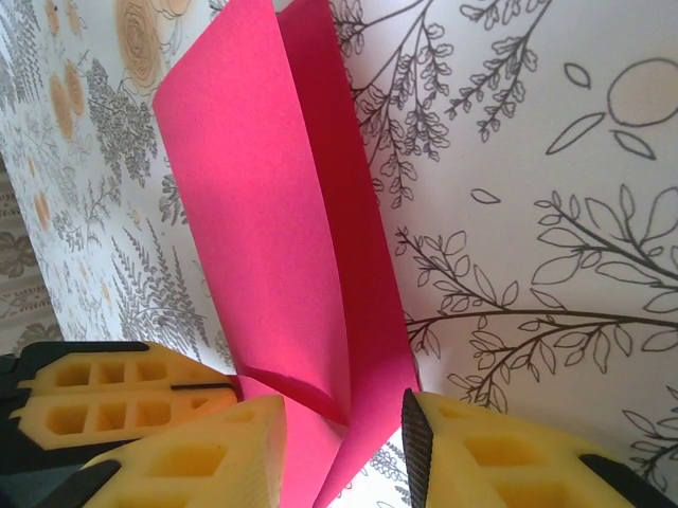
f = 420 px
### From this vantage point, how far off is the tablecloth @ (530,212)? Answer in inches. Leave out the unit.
2.8

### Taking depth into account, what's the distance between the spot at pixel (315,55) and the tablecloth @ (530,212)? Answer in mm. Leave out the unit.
55

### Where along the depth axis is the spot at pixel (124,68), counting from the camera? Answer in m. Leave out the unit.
0.178

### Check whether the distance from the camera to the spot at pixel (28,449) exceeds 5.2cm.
Yes.

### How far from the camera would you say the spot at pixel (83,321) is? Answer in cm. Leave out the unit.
41.5

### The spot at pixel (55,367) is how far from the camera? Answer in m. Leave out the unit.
0.136

